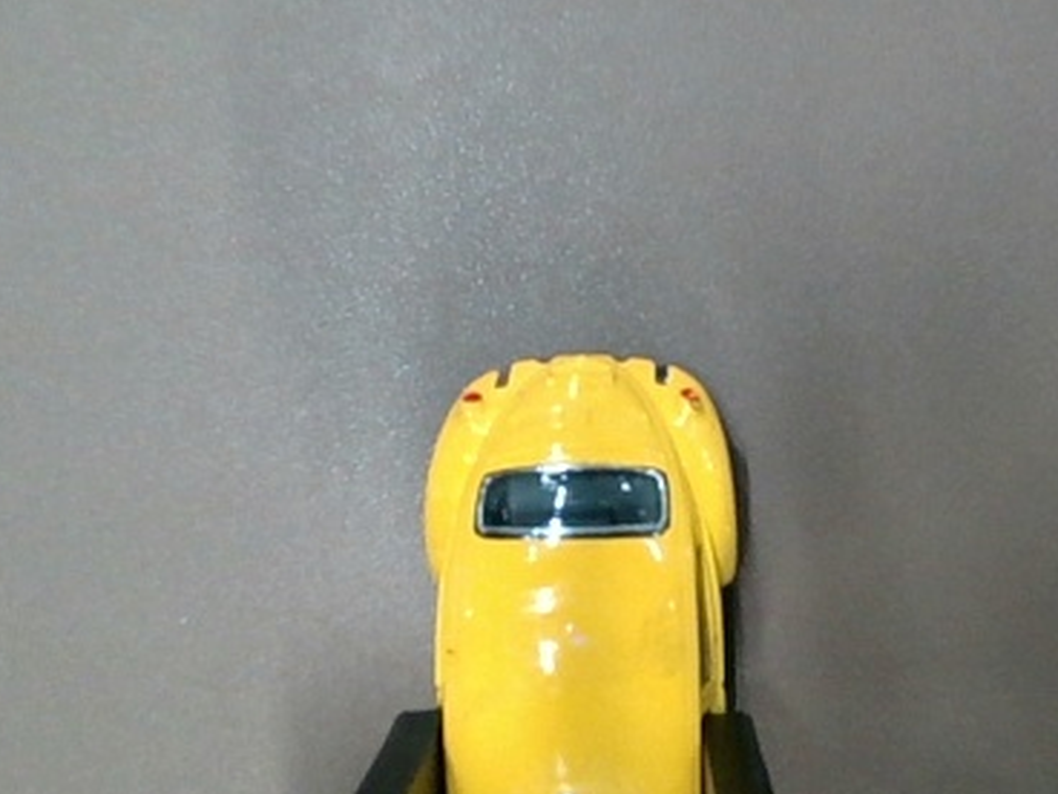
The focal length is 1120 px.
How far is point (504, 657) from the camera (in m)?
0.143
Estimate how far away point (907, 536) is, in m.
0.180
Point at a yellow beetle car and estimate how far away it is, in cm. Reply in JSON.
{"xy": [582, 539], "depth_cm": 14.5}
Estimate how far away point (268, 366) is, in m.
0.182
